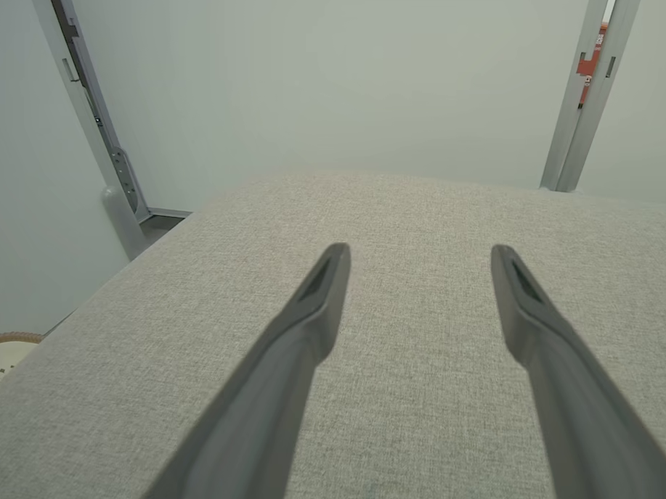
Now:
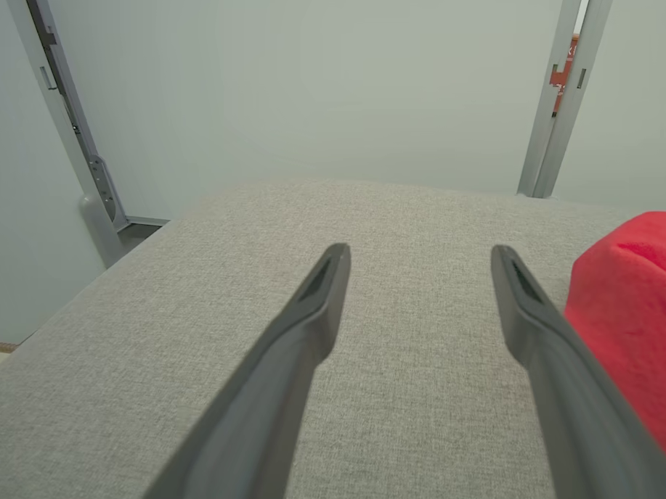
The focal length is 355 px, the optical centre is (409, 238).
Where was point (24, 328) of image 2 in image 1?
[49, 319]
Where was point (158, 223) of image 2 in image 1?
[181, 215]
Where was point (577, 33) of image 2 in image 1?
[605, 22]
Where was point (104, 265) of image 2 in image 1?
[128, 258]
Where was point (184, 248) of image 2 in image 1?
[206, 242]
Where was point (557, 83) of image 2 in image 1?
[584, 72]
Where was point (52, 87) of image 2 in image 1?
[75, 79]
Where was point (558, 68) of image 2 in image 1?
[585, 56]
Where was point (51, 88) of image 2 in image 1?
[73, 80]
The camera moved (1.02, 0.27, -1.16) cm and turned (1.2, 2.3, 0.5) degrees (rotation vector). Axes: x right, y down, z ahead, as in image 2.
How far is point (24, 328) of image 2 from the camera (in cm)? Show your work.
Match in image 1: (49, 319)
Lens distortion: too large to triangulate
Depth by eye: about 52.5 cm
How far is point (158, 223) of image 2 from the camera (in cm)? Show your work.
Match in image 1: (181, 215)
Lens distortion: small
With the camera's turn undone = (181, 215) rotated by (-1.2, -2.3, -0.5) degrees = (160, 224)
Parallax in x = 160 - 158 = 2 px, too small to triangulate
Depth by eye: about 87.9 cm
